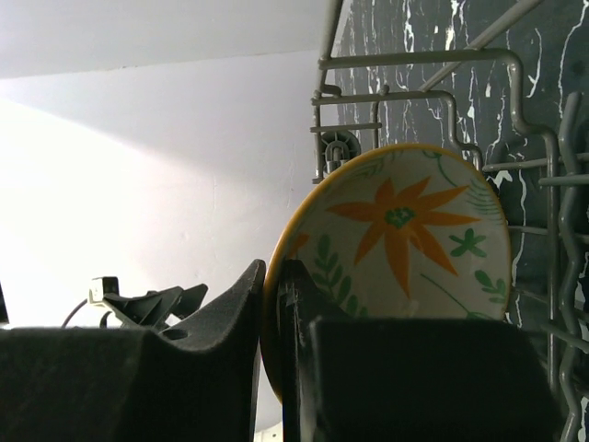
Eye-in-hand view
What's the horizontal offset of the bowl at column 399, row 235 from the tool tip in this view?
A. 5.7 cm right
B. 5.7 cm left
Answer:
A
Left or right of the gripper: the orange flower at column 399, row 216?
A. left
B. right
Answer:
B
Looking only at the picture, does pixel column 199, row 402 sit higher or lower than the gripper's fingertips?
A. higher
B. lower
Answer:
B
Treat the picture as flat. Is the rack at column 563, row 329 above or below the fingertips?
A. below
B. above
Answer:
A
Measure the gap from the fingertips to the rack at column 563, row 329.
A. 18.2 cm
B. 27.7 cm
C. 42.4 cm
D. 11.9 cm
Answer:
D
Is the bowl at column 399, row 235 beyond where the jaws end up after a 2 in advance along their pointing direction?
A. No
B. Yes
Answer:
A
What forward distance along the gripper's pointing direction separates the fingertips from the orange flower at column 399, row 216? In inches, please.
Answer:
0.9 in
